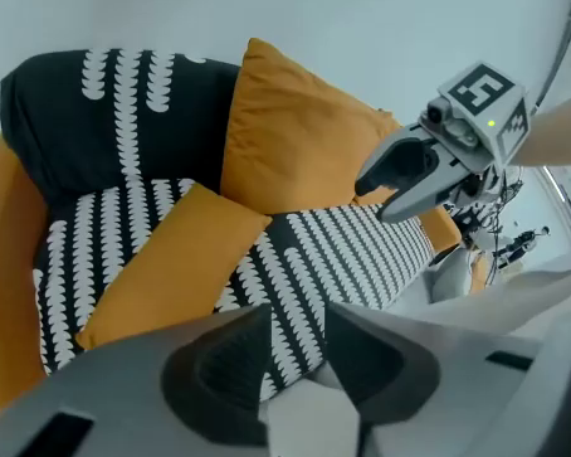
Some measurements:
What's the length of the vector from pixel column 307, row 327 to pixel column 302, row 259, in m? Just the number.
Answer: 0.168
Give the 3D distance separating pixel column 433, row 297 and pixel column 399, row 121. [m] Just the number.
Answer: 1.324
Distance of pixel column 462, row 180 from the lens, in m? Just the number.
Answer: 0.133
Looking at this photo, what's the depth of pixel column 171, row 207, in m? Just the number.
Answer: 0.424
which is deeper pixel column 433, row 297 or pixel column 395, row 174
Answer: pixel column 433, row 297
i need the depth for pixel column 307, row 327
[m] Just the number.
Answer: 0.413
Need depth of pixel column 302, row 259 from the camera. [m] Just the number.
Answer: 0.495
